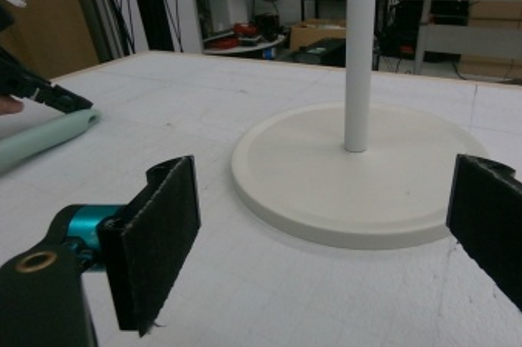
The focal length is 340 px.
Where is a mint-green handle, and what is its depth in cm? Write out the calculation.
Location: (28, 142)
Edge pixels: (35, 126), (44, 149)
Apparent size = sqrt((44 - 35)^2 + (149 - 126)^2) = 25 px
True size ≈ 2.3 cm
Depth = focal length * true size / apparent size = 340 * 2.3 / 25 = 31.3 cm
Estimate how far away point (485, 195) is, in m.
0.086
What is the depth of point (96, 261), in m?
0.069
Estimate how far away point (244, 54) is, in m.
3.004
